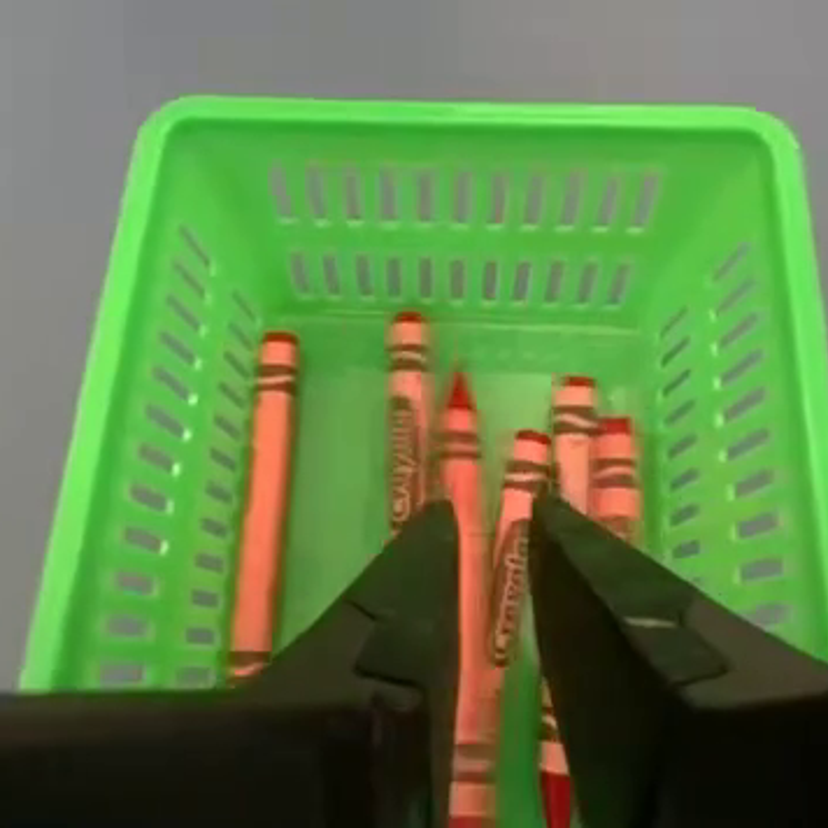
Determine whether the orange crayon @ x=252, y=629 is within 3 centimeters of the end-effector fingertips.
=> No.
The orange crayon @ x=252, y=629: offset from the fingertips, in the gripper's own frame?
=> 4.4 centimeters to the left, 3.7 centimeters down and 3.0 centimeters forward.
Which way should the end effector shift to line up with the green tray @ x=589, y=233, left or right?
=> Right.
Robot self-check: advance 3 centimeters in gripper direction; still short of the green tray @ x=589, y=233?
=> Yes.
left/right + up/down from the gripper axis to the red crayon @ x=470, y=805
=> 0.1 centimeters to the left and 5.8 centimeters down.
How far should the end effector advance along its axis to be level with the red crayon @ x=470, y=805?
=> 0.7 centimeters.
